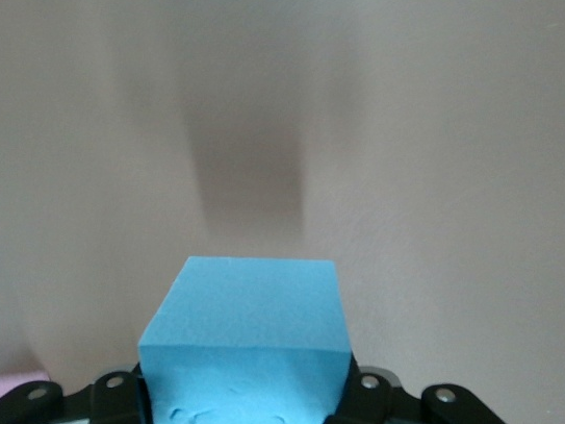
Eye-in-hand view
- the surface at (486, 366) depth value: 0.28 meters.
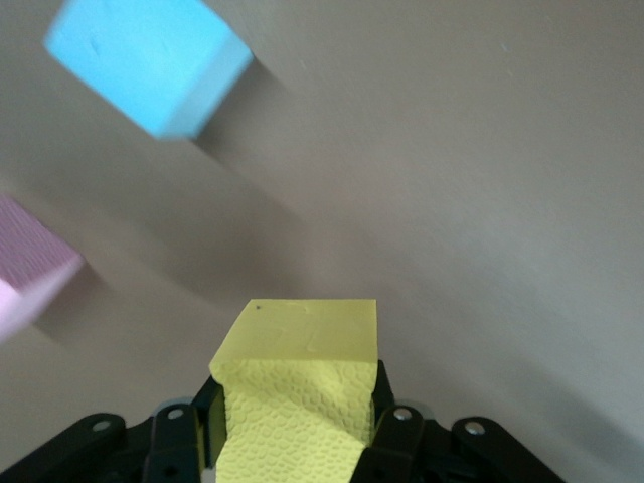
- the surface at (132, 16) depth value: 0.17 meters.
